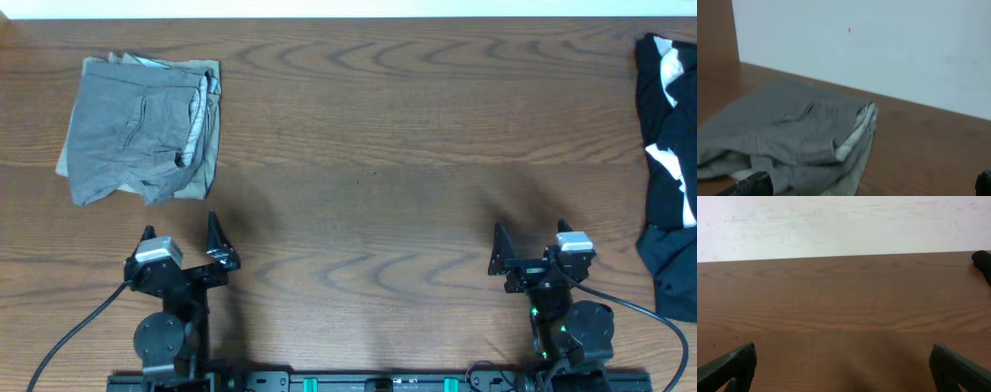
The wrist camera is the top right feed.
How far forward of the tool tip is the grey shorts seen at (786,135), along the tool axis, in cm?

17.6 cm

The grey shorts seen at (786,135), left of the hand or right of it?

left

